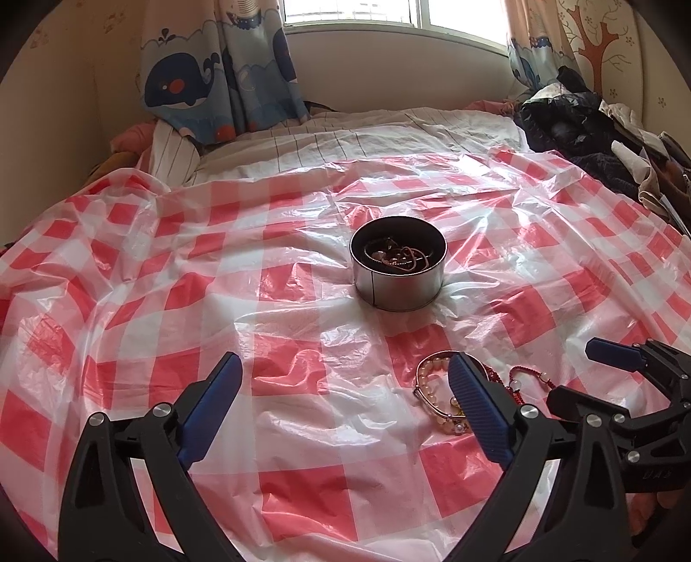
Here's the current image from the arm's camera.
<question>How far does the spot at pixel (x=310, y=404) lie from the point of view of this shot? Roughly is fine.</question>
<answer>168 millimeters</answer>
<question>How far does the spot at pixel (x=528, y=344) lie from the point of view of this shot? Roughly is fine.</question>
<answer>190 millimeters</answer>
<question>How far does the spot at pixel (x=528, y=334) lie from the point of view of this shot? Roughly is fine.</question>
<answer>196 millimeters</answer>
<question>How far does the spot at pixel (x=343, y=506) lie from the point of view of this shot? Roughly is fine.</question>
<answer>117 millimeters</answer>
